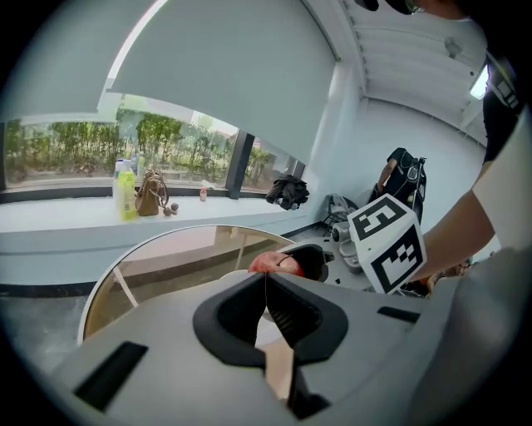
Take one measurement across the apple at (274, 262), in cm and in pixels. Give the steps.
Actual span ≈ 6.5 cm
Edge pixels: (252, 261), (298, 264)
Span in pixels = sqrt((298 - 252)^2 + (264 - 261)^2) = 46 px
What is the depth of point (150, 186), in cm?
39.9
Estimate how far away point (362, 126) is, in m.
1.94
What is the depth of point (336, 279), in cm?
12.6
